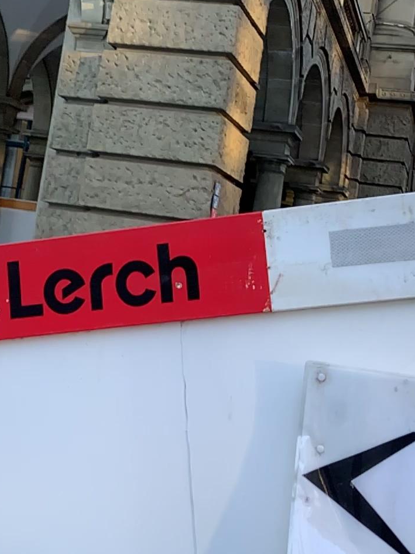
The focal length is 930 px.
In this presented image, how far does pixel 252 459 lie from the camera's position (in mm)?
1360

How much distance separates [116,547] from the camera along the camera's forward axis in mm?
1399

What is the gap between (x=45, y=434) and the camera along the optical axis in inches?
56.5

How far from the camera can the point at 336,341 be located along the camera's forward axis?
4.42ft

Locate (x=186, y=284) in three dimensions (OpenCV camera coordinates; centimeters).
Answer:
(-3, 1, 138)

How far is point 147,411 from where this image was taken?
1404 mm

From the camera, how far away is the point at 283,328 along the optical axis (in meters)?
1.36

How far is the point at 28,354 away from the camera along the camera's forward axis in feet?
4.74

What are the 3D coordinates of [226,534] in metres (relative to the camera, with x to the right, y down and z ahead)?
(0.03, 0.36, 1.36)

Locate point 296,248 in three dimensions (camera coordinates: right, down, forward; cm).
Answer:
(13, -4, 135)

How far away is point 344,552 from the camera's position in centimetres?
130

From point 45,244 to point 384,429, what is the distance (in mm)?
568

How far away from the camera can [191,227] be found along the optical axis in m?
1.40
